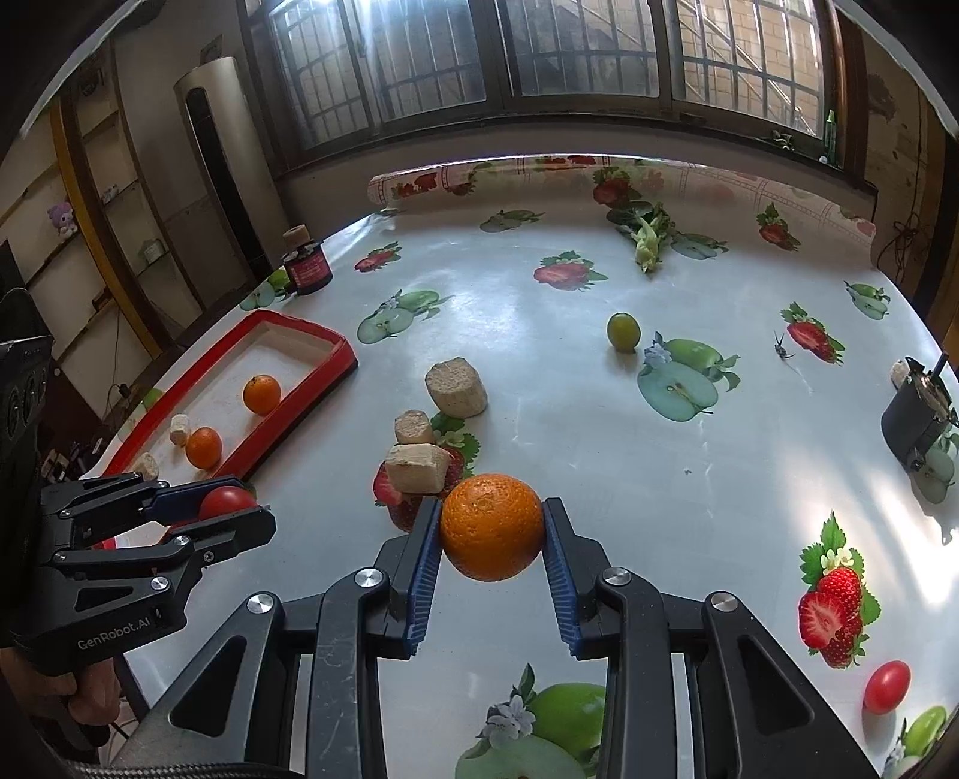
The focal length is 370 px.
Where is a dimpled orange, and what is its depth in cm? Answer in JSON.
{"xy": [492, 528], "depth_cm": 10.1}
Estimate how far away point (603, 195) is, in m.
0.477
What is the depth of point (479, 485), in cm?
11.1
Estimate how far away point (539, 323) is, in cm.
30.5
